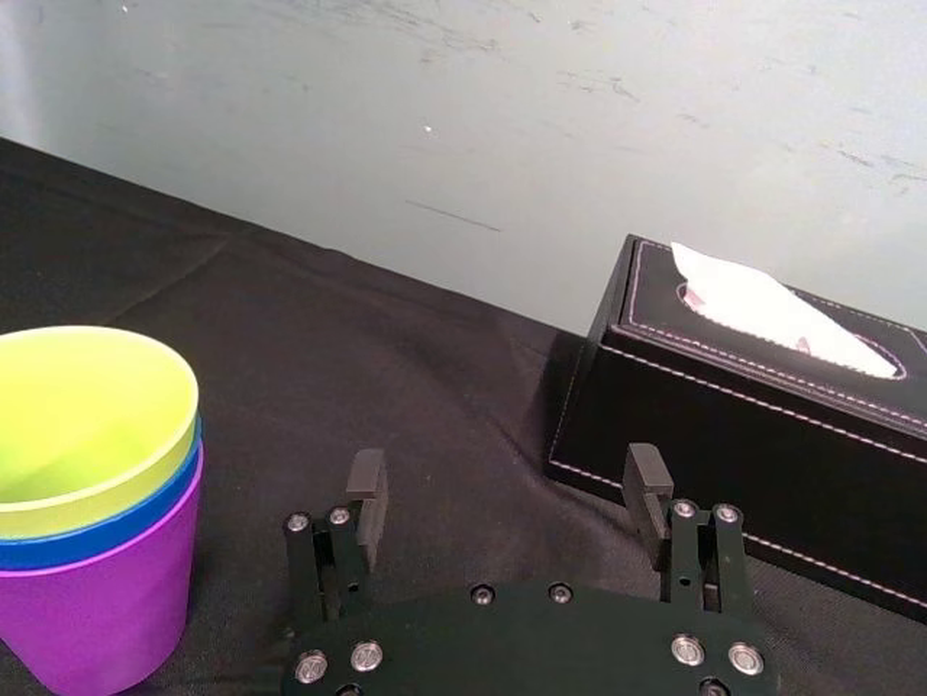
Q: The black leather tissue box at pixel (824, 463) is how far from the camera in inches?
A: 9.6 in
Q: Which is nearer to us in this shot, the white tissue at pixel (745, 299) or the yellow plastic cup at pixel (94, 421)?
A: The yellow plastic cup
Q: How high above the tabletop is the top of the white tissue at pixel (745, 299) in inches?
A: 4.2 in
